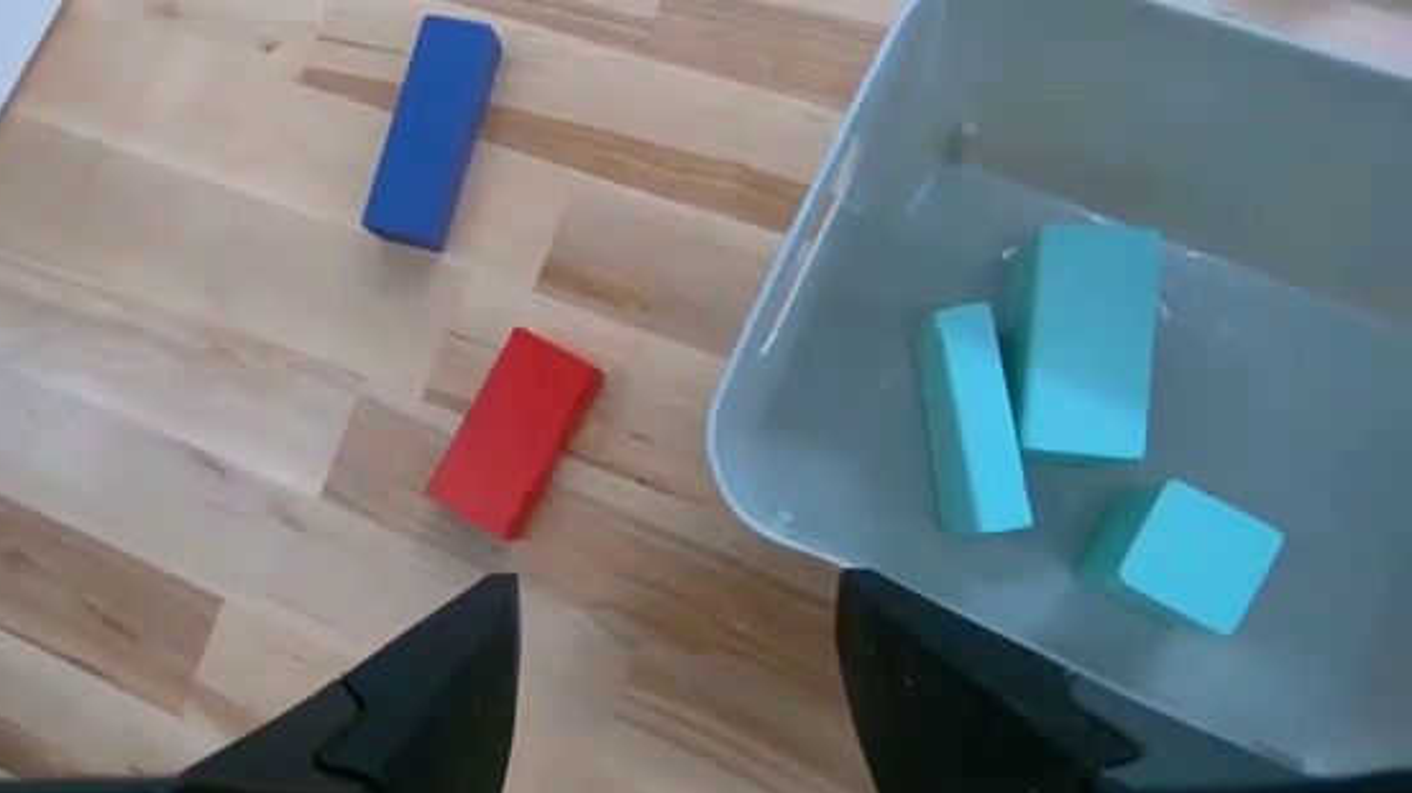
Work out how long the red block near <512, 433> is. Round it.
about 6 centimeters
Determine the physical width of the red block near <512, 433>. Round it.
about 3 centimeters
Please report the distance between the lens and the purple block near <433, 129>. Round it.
about 27 centimeters
